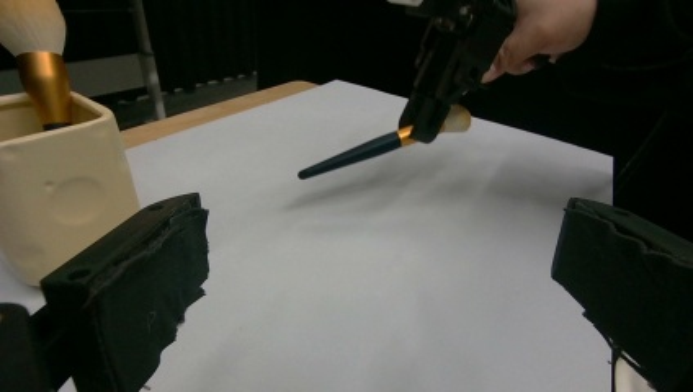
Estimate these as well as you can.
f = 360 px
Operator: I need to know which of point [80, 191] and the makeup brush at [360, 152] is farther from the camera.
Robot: the makeup brush at [360, 152]
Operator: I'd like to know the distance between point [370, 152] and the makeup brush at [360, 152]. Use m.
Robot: 0.009 meters
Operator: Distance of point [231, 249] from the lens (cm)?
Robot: 29.5 centimeters
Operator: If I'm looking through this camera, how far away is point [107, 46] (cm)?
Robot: 176.9 centimeters
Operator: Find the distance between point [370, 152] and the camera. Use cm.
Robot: 32.8 centimeters
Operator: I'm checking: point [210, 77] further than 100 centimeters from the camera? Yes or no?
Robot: yes
